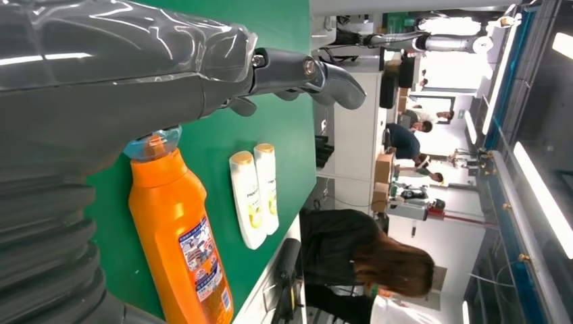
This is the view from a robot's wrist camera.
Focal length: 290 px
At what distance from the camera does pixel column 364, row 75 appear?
That's 81.6 inches.
